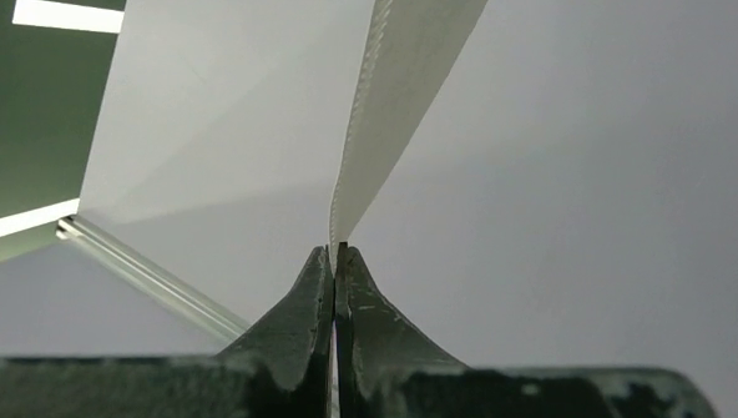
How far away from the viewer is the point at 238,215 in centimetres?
70.1

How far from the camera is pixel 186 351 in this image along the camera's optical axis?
708 millimetres

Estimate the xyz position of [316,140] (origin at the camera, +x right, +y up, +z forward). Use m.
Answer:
(-0.064, 0.082, 0.636)

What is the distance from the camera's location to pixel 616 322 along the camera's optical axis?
0.589 meters

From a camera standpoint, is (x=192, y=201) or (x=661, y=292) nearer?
(x=661, y=292)

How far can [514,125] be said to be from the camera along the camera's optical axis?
22.17 inches

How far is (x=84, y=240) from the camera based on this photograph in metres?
0.787

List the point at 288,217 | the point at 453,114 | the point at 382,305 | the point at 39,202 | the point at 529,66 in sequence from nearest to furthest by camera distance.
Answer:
1. the point at 382,305
2. the point at 529,66
3. the point at 453,114
4. the point at 288,217
5. the point at 39,202

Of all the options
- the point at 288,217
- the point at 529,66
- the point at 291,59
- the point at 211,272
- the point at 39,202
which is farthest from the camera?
the point at 39,202

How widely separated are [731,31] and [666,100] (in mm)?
76

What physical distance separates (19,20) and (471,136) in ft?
3.553

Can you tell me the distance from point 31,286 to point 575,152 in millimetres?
702

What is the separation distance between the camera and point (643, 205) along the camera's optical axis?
548 millimetres

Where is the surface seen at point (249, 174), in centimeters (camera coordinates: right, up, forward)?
(-15.2, 4.5, 67.8)

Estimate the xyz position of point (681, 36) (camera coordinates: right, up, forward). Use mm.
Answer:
(286, 159, 498)

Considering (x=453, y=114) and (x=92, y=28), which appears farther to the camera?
(x=92, y=28)

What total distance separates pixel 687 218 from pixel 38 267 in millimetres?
809

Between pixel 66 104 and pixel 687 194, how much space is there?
1282 millimetres

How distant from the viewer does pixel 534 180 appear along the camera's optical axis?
1.883 ft

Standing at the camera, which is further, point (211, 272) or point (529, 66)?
point (211, 272)

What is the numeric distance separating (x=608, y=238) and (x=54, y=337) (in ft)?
2.153

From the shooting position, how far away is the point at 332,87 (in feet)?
2.000

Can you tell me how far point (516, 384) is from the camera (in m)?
0.033
